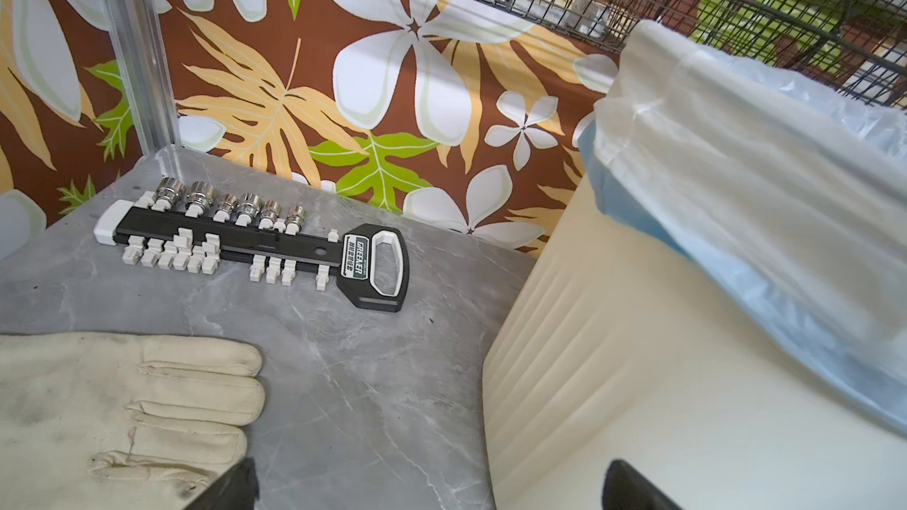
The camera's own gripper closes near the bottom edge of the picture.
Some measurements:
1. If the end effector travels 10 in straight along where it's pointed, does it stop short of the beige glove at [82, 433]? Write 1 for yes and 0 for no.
0
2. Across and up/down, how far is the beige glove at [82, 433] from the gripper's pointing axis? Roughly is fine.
The sideways and vertical offset from the gripper's axis to the beige glove at [82, 433] is 23 cm to the left and 10 cm down.
